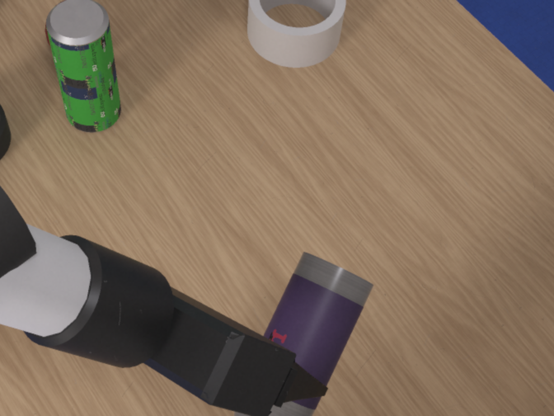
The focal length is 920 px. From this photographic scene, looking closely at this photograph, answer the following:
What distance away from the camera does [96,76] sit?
80.4 centimetres

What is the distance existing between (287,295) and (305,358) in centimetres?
4.1

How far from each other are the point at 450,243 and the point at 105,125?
1.110ft

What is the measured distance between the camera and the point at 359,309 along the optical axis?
0.568 meters

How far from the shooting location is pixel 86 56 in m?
0.778

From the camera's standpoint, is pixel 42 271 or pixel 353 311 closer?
pixel 42 271

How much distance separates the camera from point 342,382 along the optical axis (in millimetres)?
765

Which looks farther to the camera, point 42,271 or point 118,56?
point 118,56

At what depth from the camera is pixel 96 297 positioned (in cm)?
39.7

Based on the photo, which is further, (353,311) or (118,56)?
(118,56)

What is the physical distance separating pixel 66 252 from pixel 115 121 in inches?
19.69

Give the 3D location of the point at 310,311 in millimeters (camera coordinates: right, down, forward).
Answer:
(20, 62, 555)

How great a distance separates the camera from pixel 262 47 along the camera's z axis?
92.5cm

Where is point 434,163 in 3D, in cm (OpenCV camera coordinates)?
(15.0, -4.2, 88.2)

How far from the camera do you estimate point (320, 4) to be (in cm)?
96.1

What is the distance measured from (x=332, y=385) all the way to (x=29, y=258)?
0.440 meters

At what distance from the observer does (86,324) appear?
397 mm

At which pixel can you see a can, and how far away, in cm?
(85, 63), 78.5 cm
